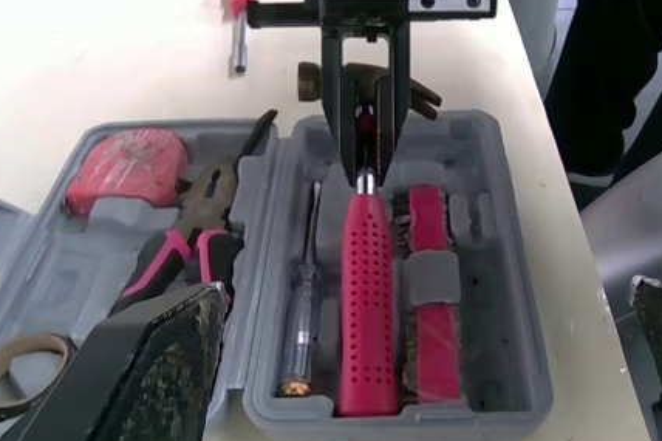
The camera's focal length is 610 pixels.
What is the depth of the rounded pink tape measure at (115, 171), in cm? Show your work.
Actual size ≈ 6.3 cm
Opposite edges: (75, 176), (187, 164)
Size in pixels = √((187 − 75)² + (176 − 164)²) = 113 px
Depth = focal length × actual size ÷ size in pixels = 610 × 6.3 ÷ 113 = 34.0 cm
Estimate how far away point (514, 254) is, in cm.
27.7
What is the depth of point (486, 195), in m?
0.307
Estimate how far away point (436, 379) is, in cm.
24.1
